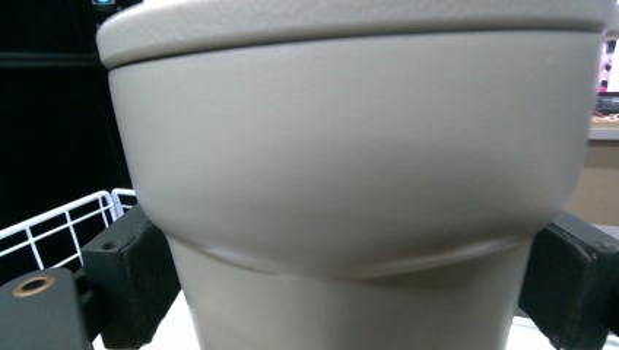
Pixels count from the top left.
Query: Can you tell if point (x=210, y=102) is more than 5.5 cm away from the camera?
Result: no
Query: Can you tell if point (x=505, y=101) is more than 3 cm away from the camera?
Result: yes
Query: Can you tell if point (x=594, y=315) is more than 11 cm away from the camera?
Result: no
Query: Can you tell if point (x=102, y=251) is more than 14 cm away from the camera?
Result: no
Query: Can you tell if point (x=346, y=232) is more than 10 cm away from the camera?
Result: no
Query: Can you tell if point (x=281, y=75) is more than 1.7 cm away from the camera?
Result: yes
